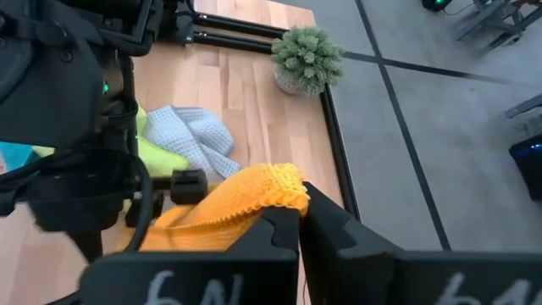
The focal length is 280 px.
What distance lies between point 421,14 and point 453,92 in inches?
38.25

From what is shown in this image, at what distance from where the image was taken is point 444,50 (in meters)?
2.629

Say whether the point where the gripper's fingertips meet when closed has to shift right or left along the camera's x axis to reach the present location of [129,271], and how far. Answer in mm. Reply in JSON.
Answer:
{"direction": "left", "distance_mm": 29}

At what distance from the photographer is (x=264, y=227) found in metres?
0.068

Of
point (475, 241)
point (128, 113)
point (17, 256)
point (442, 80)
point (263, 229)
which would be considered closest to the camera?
point (263, 229)

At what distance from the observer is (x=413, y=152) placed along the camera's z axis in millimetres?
1932

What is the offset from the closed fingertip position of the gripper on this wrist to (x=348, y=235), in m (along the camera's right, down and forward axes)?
(0.008, 0.001, -0.045)

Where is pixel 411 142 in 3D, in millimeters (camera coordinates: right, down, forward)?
(1004, -70, 1963)

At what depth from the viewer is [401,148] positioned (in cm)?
190.6

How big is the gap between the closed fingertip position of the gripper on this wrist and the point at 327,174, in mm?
477

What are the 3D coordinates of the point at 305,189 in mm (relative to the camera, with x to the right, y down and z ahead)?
(12, 13, 98)

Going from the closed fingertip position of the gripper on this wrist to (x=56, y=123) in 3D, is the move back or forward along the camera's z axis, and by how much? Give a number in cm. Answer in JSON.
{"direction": "forward", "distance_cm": 4.0}

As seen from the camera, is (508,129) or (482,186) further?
(508,129)

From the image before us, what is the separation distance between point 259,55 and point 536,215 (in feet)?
8.515

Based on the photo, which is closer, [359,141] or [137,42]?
[137,42]

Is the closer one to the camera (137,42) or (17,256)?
(137,42)

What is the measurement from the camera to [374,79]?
211.8cm

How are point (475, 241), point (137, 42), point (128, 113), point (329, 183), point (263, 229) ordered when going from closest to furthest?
1. point (263, 229)
2. point (137, 42)
3. point (128, 113)
4. point (329, 183)
5. point (475, 241)

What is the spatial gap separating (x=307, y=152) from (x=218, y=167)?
208mm

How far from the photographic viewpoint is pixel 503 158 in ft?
7.309

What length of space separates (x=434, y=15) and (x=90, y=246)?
11.779 ft

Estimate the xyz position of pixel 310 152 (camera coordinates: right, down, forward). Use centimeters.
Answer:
(8.2, 0.1, 58.3)

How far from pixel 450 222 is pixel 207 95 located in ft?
6.128

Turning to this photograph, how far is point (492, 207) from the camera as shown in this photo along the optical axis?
6.427ft

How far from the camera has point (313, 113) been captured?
0.632 metres

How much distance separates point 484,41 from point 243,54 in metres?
3.505

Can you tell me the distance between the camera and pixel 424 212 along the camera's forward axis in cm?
174.4
